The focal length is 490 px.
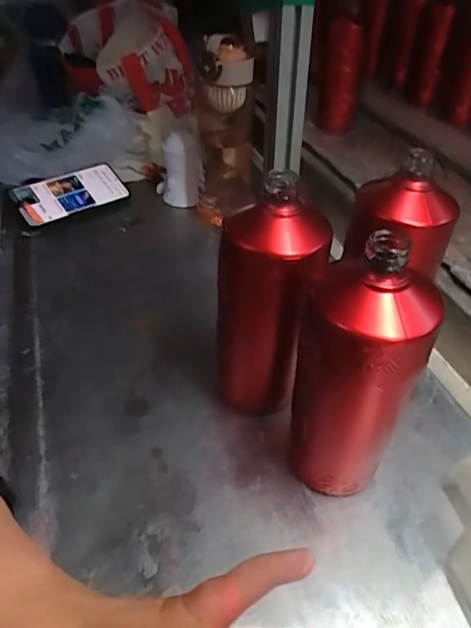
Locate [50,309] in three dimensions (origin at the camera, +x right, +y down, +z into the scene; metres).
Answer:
(-0.206, -0.005, 0.545)

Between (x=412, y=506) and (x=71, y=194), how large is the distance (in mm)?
578

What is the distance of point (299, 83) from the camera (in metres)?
0.704

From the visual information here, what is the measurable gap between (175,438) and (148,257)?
0.925ft

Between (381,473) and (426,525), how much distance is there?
4.9 centimetres

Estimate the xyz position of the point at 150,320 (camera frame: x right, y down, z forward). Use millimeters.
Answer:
(-92, 7, 526)

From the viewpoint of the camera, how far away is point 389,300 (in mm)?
280

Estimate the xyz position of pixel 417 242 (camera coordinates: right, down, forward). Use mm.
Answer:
(146, -57, 391)

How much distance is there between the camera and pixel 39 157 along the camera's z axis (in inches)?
28.71

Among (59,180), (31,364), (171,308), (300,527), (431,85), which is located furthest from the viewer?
(431,85)

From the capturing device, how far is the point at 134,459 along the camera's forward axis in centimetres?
40.1

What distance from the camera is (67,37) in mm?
708

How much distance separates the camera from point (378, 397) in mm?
315

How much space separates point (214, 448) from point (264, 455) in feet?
0.138

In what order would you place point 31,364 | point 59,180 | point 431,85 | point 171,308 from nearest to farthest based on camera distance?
point 31,364 < point 171,308 < point 59,180 < point 431,85

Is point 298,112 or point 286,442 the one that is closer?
point 286,442

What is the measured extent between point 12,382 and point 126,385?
10.6cm

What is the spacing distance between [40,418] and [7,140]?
537mm

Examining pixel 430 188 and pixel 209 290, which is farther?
pixel 209 290

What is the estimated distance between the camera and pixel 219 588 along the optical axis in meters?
0.207

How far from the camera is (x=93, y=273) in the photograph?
23.29 inches

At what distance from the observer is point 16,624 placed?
19.6 centimetres

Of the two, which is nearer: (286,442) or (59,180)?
(286,442)
